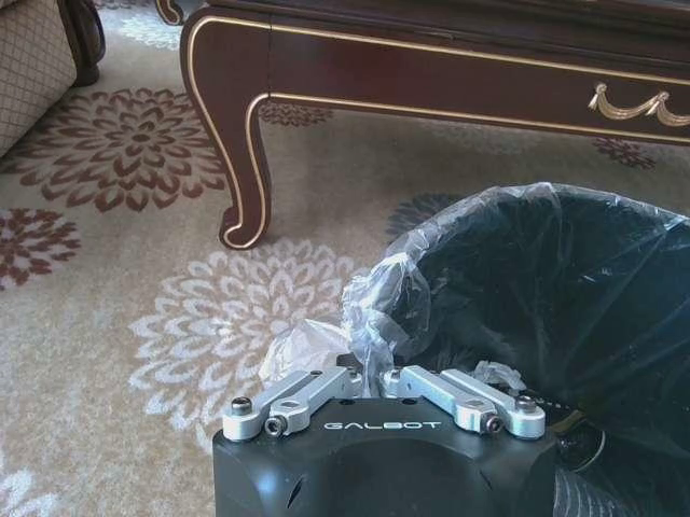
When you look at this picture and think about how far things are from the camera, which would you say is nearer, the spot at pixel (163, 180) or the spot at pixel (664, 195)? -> The spot at pixel (163, 180)
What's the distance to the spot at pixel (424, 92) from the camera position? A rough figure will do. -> 0.63 meters
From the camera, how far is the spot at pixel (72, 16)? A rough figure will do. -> 1.06 meters
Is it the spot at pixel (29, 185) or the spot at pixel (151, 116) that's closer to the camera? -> The spot at pixel (29, 185)
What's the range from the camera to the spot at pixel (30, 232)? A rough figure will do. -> 0.78 meters
